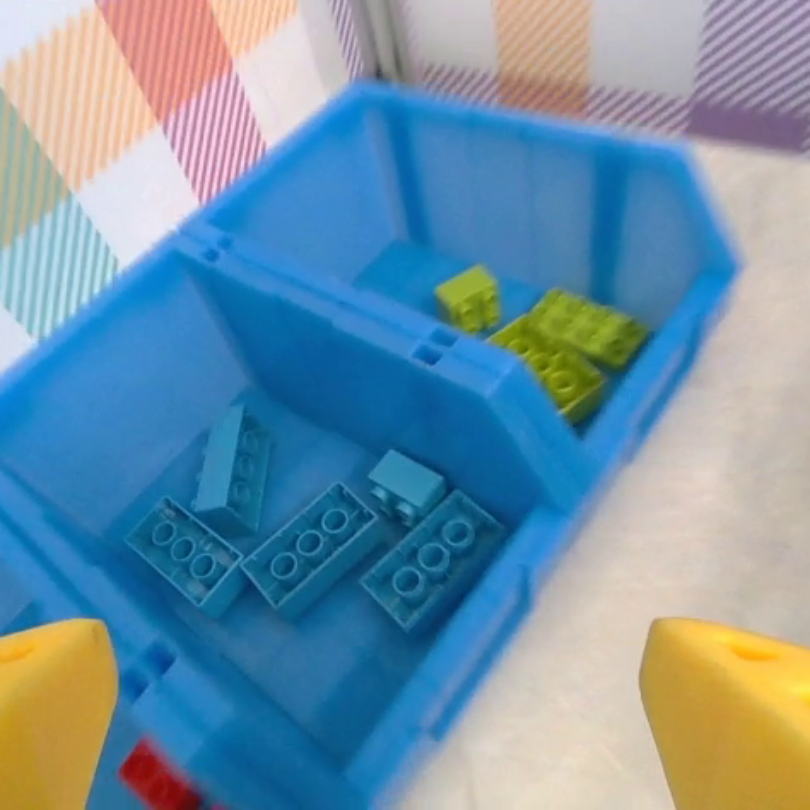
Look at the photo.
How far ahead of your fingertips is the light blue brick at (330,537), counting only the way the gripper faces? No need to be exact. Use a full sentence. Only counting the approach direction, the light blue brick at (330,537) is forward of the fingertip plane by 19 centimeters.
find the forward offset of the green lego at (470,305) from the fingertips along the tool axis
No need to be exact. Use a full sentence. Ignoring sideways offset, the green lego at (470,305) is ahead of the fingertips along the gripper's axis by 31 centimeters.
What lateral offset separates the light blue brick at (330,537) from the gripper's fingertips? No need to be exact. Use a full sentence. The left/right gap between the gripper fingers and the light blue brick at (330,537) measures 2 centimeters to the left.
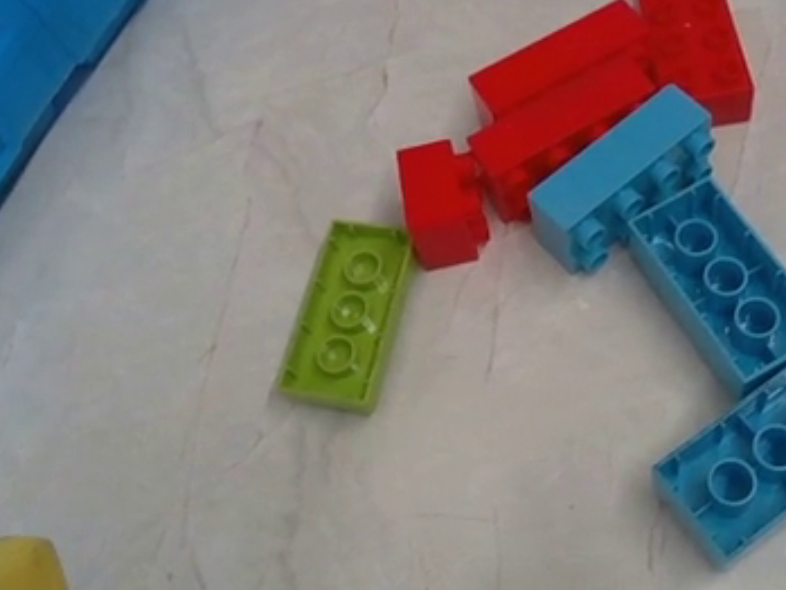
How far ahead of your fingertips is the light blue brick at (651,156), counting only the way the gripper faces? No need to be exact. Use a full sentence. Only counting the approach direction, the light blue brick at (651,156) is forward of the fingertip plane by 20 centimeters.
find the forward offset of the green lego from the fingertips along the tool axis
No need to be exact. Use a full sentence. Ignoring sideways offset, the green lego is ahead of the fingertips along the gripper's axis by 18 centimeters.
What lateral offset separates the light blue brick at (651,156) from the gripper's fingertips? No need to be exact. Use a full sentence. The left/right gap between the gripper fingers and the light blue brick at (651,156) measures 5 centimeters to the right.
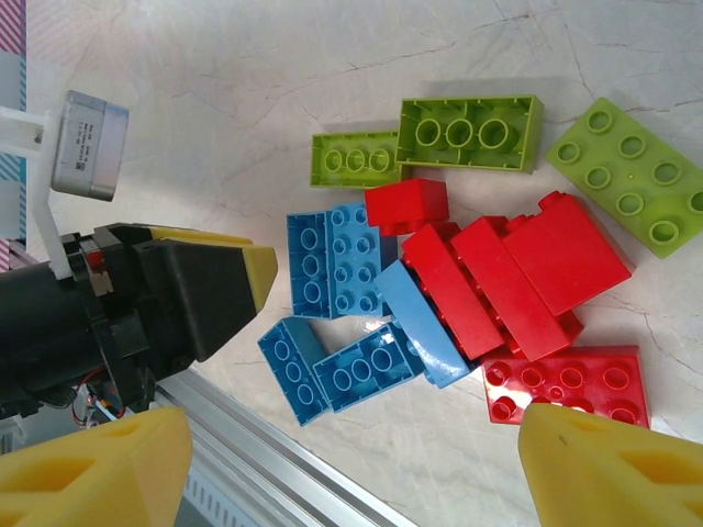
How far ahead of your fingertips is the lime green brick at (347,159), counting only the way the gripper faces? No need to be exact. Use a full sentence. Only counting the approach direction, the lime green brick at (347,159) is forward of the fingertip plane by 18 centimeters.
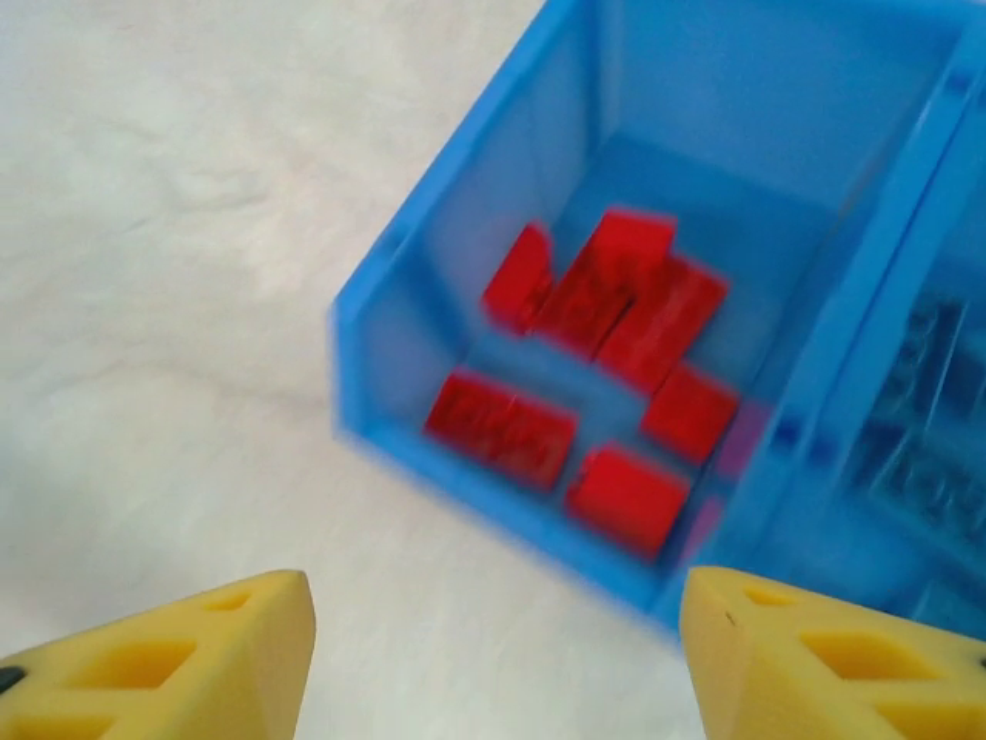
How far ahead of your fingertips is the red lego at (624,497), counting only the way the gripper faces? No need to be exact. Use a full sentence. Only counting the approach direction, the red lego at (624,497) is forward of the fingertip plane by 13 centimeters.
